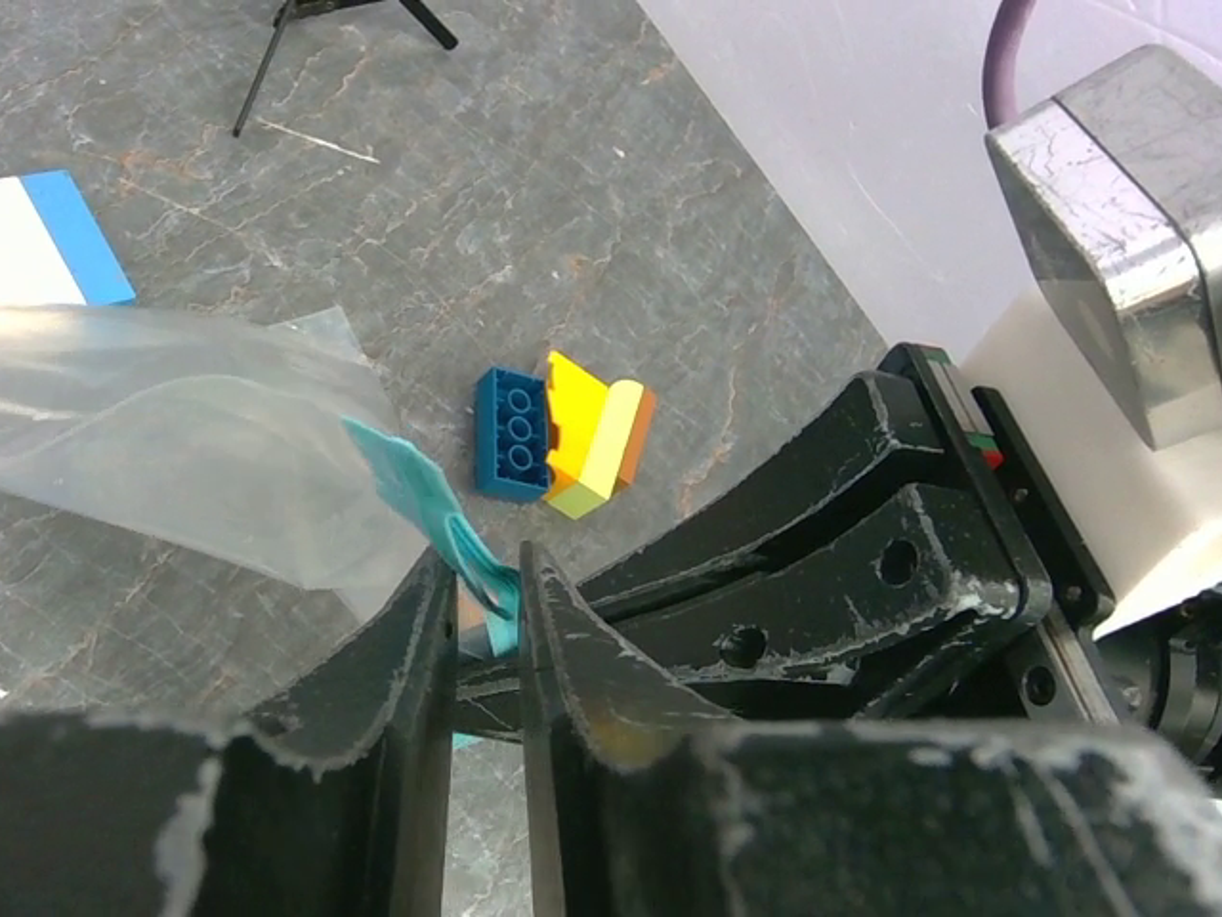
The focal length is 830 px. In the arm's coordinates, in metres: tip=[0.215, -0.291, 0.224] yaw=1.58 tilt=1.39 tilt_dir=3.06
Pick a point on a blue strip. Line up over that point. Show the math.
Blue strip: pixel (52, 191)
Spot straight below the gripper: (485, 563)
Gap right in the image ≈ -0.108 m
Gap up in the image ≈ 0.199 m
Image right, in the arm's axes = (cos(yaw), sin(yaw)) = (cos(1.58), sin(1.58)) = (-0.009, 1.000)
Image up, in the arm's axes = (-sin(yaw), cos(yaw)) = (-1.000, -0.009)
Move = gap right × image right + gap up × image up = -0.108 × (-0.009, 1.000) + 0.199 × (-1.000, -0.009) = (-0.198, -0.110) m
New position = tip + move = (0.215, -0.291) + (-0.198, -0.110) = (0.017, -0.401) m
Length of the move = √((-0.198)² + (-0.110)²) = 0.227 m
Lined up before the move (within 0.02 m)? 0.227 ≥ 0.02, so no
